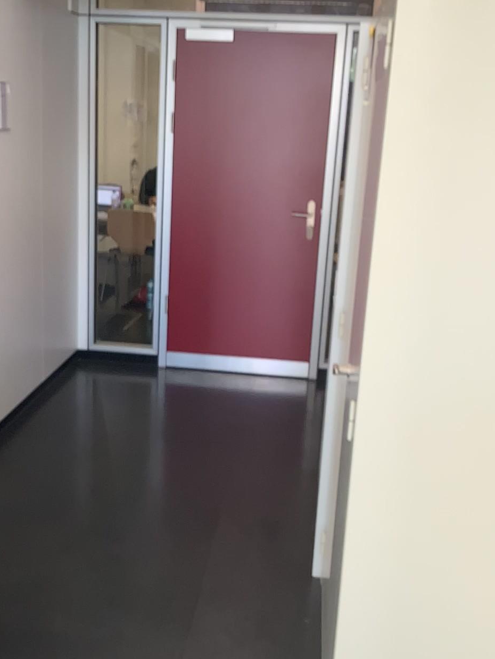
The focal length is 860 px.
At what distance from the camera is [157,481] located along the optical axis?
383 cm

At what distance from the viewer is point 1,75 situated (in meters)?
4.04

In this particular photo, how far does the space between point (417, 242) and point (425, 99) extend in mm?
286

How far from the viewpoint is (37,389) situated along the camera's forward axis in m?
4.82

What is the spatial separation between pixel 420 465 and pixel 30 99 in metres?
3.30

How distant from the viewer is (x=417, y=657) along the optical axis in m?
2.03

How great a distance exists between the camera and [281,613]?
2850mm

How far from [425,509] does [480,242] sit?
61 cm

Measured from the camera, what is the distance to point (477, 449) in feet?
6.24

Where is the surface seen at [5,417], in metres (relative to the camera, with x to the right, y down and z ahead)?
(-1.25, 0.46, 4.38)

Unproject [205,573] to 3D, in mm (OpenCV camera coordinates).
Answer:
(-151, 876, 3069)

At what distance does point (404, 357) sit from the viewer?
6.12 feet

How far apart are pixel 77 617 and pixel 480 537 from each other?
4.65 feet

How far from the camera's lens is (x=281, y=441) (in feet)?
14.5

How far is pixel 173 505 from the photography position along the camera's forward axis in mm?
3596

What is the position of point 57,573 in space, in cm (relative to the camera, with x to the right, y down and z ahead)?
(-67, 87, 300)
